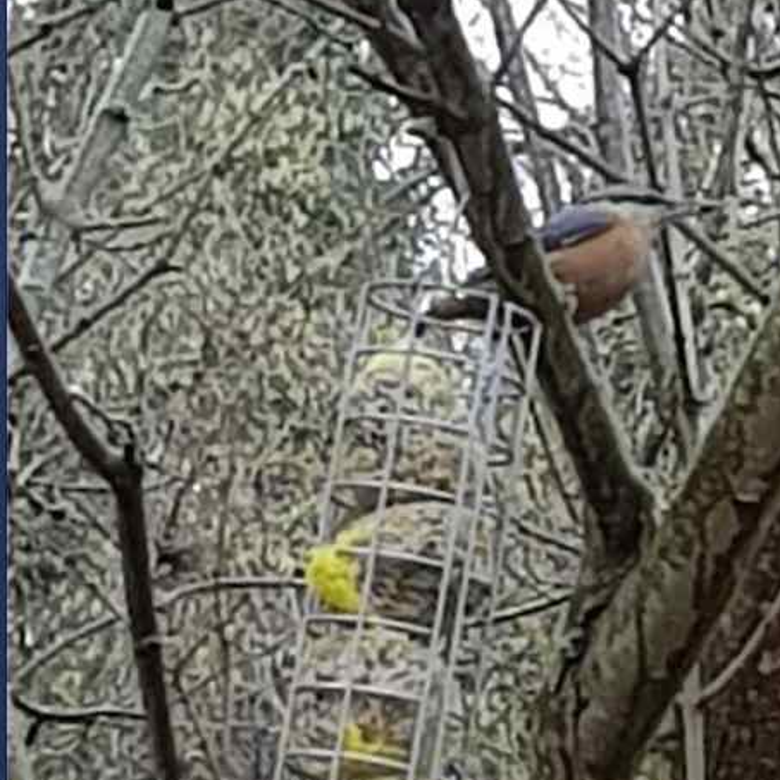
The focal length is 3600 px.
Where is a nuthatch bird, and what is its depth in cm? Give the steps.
Location: (588, 252)
Endpoints: (434, 317), (680, 205)
Span in pixels = sqrt((680 - 434)^2 + (317 - 205)^2) = 270 px
Physical span ≈ 12.3 cm
Depth = focal length * physical span / span in pixels = 3600 * 12.3 / 270 = 164.0 cm
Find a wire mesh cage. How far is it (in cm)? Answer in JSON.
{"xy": [381, 696], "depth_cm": 155.8}
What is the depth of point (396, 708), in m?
1.586
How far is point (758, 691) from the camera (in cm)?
177.6
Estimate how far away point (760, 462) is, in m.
1.415
